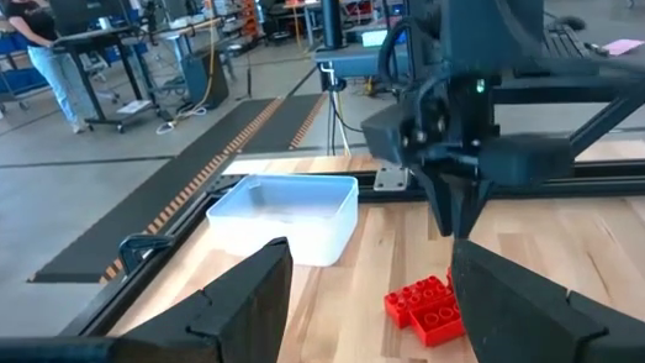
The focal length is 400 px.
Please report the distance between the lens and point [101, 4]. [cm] 359.8 cm
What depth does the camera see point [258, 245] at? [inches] 20.7 in
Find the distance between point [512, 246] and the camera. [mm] 474 mm
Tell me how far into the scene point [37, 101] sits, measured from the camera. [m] 5.165 m
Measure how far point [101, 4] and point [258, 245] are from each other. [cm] 395.6 cm
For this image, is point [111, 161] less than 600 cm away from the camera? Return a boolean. True
